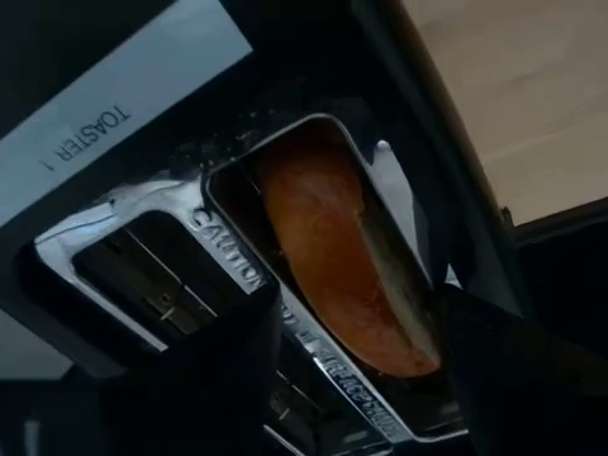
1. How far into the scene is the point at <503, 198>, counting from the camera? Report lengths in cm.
About 28.1 cm.
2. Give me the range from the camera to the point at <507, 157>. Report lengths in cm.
About 26.1 cm.
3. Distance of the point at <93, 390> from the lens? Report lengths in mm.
About 36 mm.
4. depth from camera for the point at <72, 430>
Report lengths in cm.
About 3.6 cm.
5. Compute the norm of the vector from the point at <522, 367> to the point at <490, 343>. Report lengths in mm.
About 10 mm.
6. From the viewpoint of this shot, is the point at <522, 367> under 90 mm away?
Yep.
